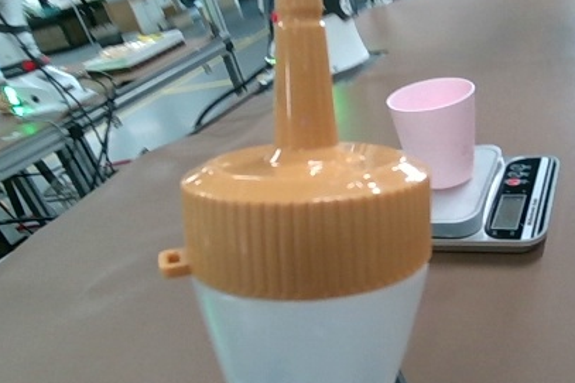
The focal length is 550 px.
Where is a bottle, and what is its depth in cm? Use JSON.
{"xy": [307, 252], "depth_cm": 9.6}
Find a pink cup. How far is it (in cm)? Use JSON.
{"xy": [433, 110], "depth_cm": 44.7}
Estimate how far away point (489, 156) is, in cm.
53.9
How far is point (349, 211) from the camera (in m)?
0.097
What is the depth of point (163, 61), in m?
1.835
